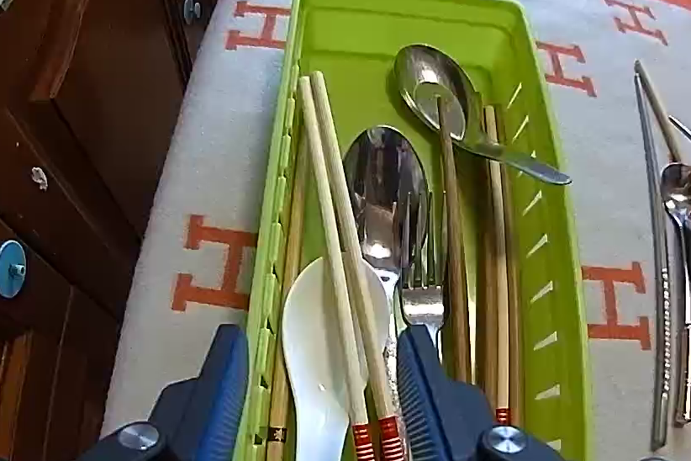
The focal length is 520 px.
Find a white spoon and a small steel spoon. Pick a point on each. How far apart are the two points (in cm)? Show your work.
White spoon: pixel (310, 341), depth: about 19.1 cm
Small steel spoon: pixel (679, 185), depth: about 23.6 cm
Gap in the image plane: about 21.4 cm
Depth gap = 23.6 - 19.1 = 4.5 cm
Distance = sqrt(gap in the image plane^2 + depth gap^2) = sqrt(21.4^2 + 4.5^2) = 21.9 cm
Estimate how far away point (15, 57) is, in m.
0.273
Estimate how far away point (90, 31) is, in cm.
37.6
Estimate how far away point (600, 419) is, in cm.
18.8
